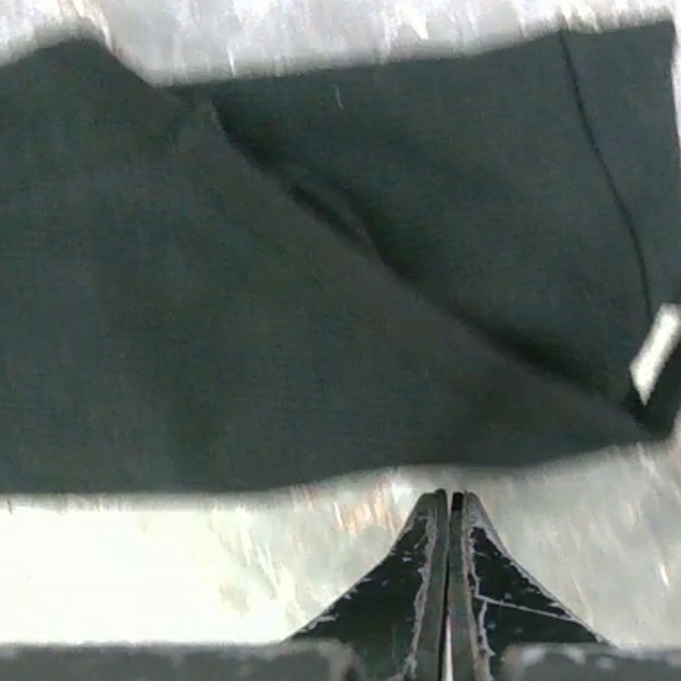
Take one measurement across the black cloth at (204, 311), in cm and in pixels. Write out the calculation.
True span ≈ 7.9 cm
Edge pixels: (190, 83), (216, 491)
Span in the image = √((216 - 190)² + (491 - 83)²) = 409 px
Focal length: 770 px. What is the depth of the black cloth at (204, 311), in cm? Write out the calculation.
Distance from the camera = focal length · true span / span in the image = 770 · 7.9 / 409 = 14.9 cm
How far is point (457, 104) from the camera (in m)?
0.149
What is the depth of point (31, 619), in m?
0.154
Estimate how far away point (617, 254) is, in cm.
15.0
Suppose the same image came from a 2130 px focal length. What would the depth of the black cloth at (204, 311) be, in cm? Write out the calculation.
Distance from the camera = focal length · true span / span in the image = 2130 · 7.9 / 409 = 41.1 cm
